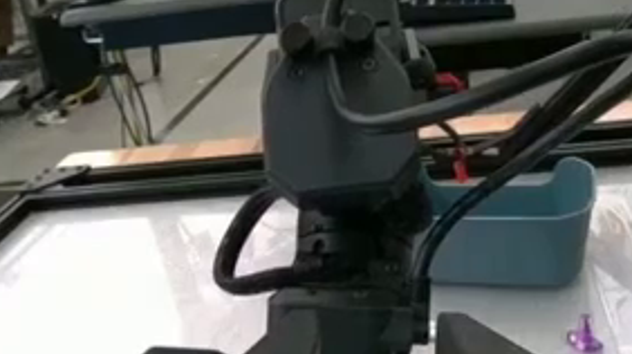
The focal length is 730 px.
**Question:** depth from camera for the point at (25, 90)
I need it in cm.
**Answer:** about 462.2 centimetres

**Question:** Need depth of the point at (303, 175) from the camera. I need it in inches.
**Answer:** about 10.6 inches

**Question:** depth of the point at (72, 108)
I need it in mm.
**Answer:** about 4401 millimetres

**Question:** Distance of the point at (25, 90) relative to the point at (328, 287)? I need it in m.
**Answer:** about 4.724 metres

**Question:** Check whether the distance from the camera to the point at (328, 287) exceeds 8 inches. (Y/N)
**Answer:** Y

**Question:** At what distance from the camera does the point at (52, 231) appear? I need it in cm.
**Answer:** about 71.0 centimetres

